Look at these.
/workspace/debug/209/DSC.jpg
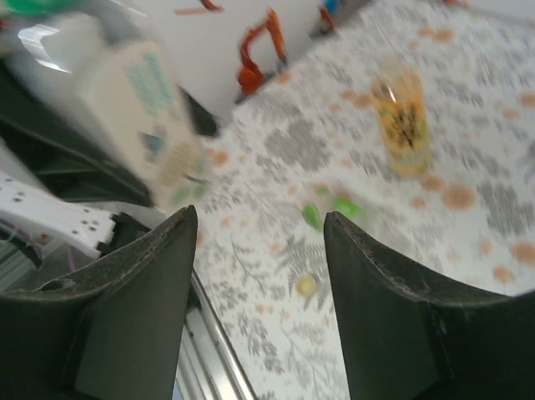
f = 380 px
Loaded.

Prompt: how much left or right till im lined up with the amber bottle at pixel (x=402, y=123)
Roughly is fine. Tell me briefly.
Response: Should be 17 cm right.

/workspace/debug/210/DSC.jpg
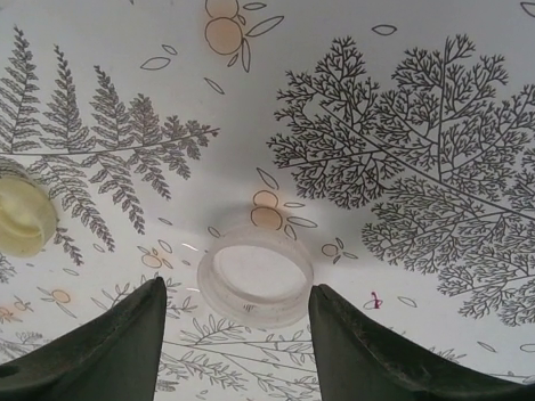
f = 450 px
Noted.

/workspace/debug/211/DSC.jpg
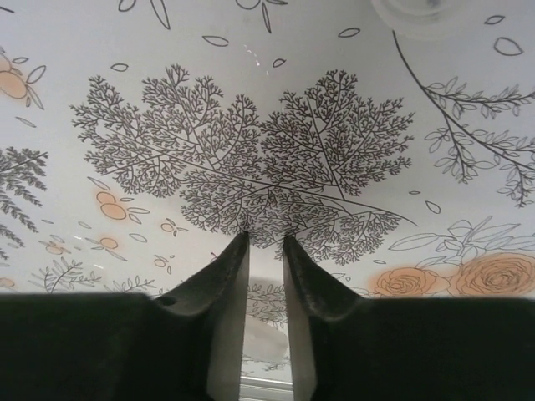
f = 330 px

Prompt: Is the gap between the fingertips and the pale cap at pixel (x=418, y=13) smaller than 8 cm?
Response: no

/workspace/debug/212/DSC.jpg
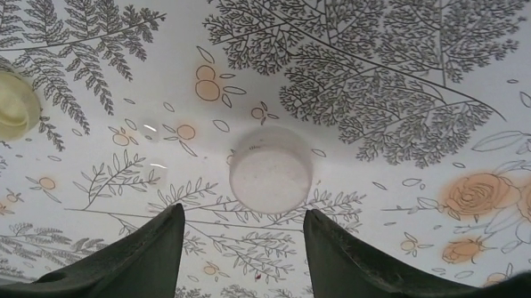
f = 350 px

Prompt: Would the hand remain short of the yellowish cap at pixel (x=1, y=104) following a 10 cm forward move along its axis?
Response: no

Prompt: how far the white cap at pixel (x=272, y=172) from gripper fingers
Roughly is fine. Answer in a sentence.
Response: The white cap at pixel (x=272, y=172) is 3 cm away.

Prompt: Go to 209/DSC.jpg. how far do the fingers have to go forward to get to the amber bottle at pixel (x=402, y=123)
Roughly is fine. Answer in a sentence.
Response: I'd say 27 cm.

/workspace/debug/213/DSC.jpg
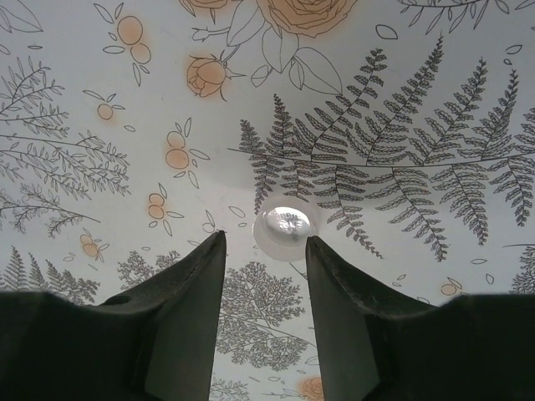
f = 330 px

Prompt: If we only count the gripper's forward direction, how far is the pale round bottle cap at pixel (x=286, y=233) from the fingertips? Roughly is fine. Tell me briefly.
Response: Roughly 2 cm.

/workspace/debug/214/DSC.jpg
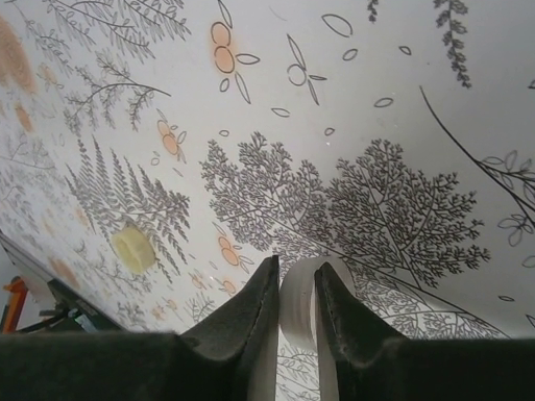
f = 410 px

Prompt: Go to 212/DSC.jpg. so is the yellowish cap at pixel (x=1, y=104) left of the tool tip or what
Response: yes

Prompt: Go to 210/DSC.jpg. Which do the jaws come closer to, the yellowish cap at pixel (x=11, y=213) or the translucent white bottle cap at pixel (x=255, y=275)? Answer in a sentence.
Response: The answer is the translucent white bottle cap.

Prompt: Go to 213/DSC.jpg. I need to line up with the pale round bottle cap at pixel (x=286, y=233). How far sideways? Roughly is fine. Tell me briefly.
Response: Just about 1 cm right.

